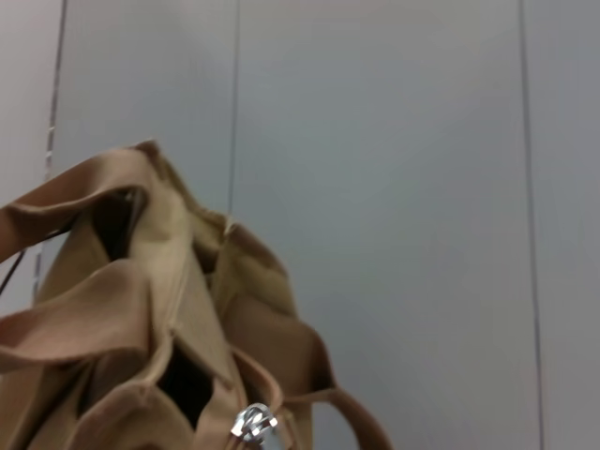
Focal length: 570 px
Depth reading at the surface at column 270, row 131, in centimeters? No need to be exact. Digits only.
77
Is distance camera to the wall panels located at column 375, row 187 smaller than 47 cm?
no
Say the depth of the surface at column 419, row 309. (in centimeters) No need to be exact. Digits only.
63
